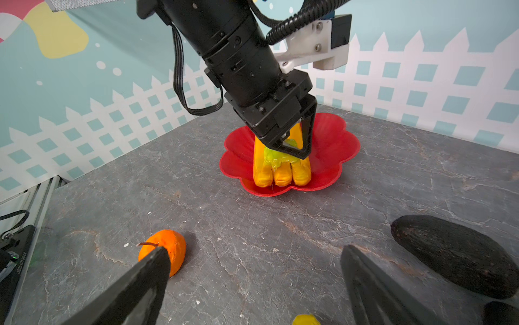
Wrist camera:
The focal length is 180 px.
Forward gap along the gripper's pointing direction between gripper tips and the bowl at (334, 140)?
26.3 cm
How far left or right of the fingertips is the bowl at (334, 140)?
15.8 cm right
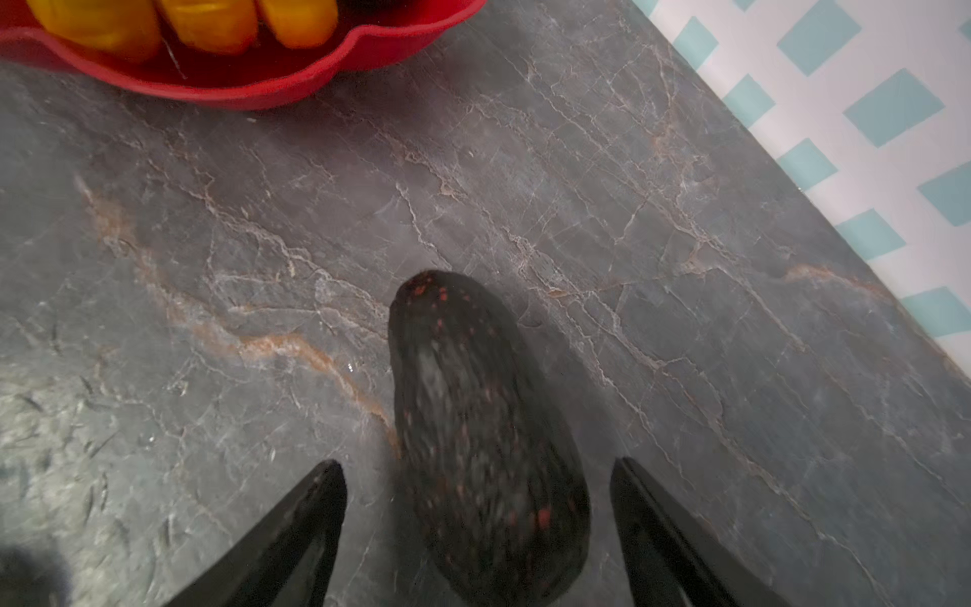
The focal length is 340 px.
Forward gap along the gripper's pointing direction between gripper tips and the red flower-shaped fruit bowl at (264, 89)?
5.5 cm
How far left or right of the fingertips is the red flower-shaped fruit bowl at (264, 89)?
6.2 cm left
